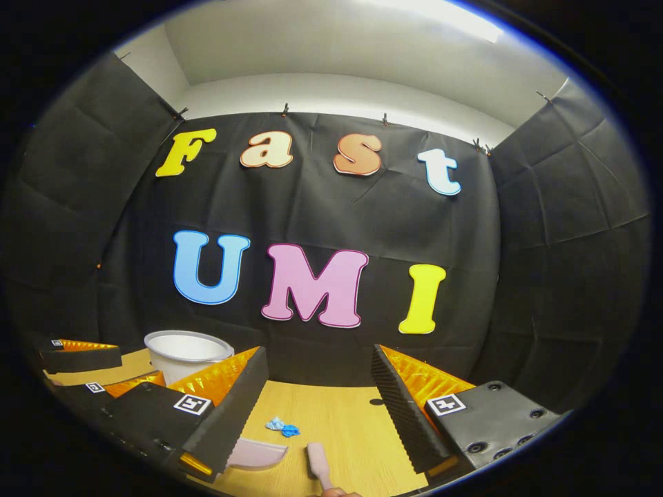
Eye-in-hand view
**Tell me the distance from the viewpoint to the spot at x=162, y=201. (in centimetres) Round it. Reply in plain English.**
From where the picture was taken, the spot at x=162, y=201 is about 63cm away.

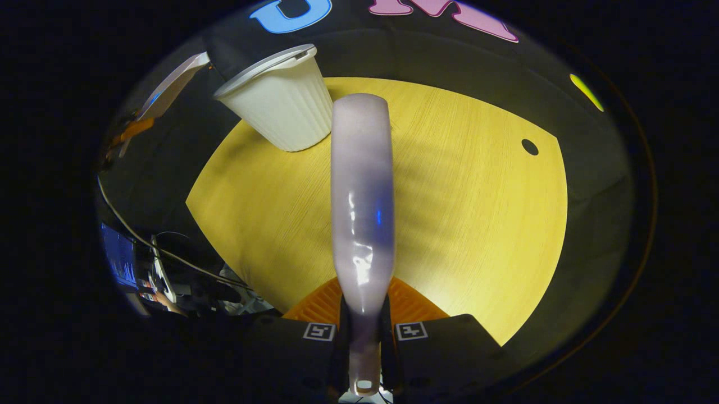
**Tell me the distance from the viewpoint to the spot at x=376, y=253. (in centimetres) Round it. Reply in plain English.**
From where the picture was taken, the spot at x=376, y=253 is about 9cm away.

